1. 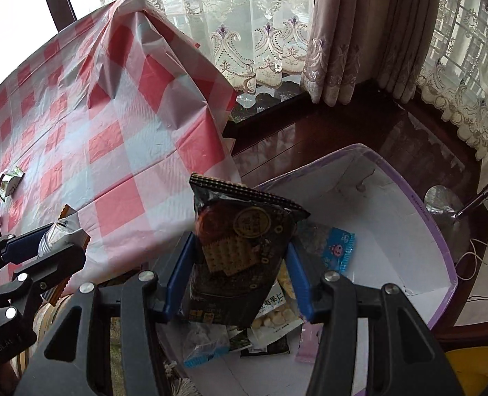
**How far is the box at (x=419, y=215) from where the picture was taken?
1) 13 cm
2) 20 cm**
2)

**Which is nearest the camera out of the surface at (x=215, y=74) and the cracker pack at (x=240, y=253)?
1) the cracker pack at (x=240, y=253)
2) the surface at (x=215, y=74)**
1)

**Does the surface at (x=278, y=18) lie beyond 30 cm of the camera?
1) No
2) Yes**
2)

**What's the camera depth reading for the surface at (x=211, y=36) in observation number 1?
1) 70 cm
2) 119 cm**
1)

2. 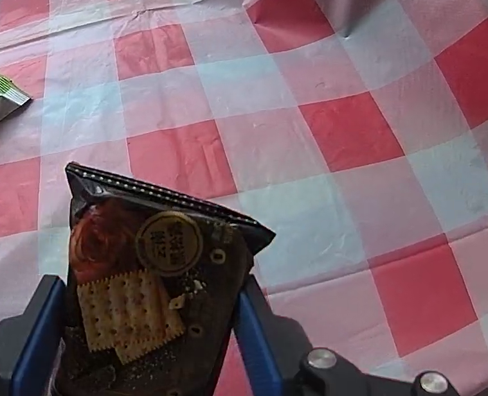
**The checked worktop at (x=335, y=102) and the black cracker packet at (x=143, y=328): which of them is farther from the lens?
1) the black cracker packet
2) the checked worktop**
2)

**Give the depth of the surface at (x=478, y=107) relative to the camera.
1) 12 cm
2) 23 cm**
2)

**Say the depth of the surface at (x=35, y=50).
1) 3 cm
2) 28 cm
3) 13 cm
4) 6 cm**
2)

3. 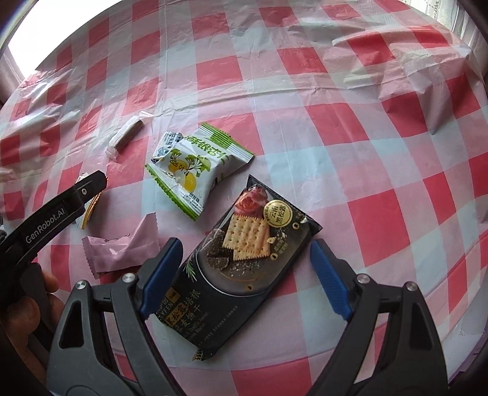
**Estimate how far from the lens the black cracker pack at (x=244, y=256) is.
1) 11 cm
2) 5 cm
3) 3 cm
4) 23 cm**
1)

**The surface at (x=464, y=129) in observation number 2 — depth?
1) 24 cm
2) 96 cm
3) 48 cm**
1)

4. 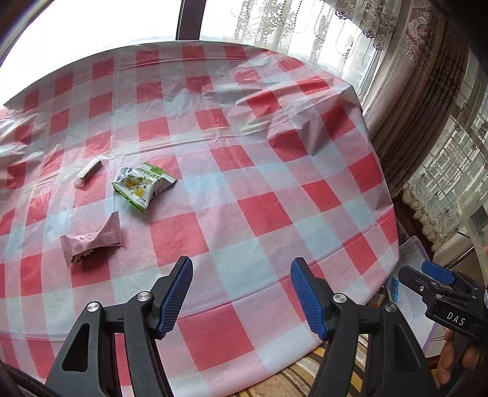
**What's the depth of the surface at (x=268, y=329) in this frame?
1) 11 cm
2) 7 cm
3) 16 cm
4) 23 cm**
3)

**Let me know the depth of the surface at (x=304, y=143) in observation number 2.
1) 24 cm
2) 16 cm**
1)

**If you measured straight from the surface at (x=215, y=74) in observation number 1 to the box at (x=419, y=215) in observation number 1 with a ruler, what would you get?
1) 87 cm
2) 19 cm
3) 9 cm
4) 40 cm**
4)

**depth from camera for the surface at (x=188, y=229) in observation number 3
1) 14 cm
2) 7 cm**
1)

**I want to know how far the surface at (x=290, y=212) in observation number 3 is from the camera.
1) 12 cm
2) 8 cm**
1)

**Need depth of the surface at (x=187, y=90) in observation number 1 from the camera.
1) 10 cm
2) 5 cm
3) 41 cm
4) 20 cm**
4)

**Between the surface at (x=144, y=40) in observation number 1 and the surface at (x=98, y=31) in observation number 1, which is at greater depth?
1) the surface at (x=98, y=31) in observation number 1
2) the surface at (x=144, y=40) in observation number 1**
1)

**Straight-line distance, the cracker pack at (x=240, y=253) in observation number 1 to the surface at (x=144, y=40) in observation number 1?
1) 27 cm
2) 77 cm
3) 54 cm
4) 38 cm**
1)

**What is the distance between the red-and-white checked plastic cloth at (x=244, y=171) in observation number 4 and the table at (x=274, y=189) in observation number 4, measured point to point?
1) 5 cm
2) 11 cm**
1)

